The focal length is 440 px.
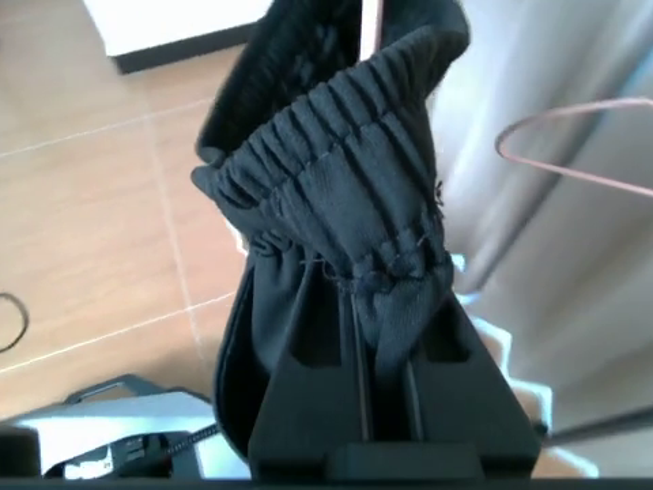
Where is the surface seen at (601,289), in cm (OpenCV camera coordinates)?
(48.6, 7.9, 75.9)

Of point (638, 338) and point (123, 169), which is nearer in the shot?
point (638, 338)

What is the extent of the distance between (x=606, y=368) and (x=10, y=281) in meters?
1.606

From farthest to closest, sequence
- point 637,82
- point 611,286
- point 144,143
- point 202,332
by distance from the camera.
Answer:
point 144,143 → point 202,332 → point 611,286 → point 637,82

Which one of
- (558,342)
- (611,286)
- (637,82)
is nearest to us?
(637,82)

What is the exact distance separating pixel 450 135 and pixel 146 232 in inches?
38.39

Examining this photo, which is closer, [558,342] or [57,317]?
[558,342]

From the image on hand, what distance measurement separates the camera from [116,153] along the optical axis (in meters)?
1.569

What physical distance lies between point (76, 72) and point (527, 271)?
1831 millimetres

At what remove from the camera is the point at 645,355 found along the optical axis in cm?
77.0

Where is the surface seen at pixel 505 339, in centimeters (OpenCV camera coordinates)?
(50.7, 26.9, 122.6)

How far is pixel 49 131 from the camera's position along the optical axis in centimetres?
161.4

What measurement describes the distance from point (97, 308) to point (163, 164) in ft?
1.807

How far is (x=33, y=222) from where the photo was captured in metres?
1.421

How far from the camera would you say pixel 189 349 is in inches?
48.38

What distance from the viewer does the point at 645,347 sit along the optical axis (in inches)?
30.42

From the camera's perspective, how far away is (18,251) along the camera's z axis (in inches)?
53.95

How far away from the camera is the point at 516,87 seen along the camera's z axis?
81.6 cm

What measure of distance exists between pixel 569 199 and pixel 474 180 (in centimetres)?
33.7

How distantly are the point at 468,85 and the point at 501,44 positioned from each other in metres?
0.152

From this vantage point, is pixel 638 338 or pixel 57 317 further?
pixel 57 317

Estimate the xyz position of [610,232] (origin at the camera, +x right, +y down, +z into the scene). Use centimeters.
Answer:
(50.0, -2.2, 75.7)

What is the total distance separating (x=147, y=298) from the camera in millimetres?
1299
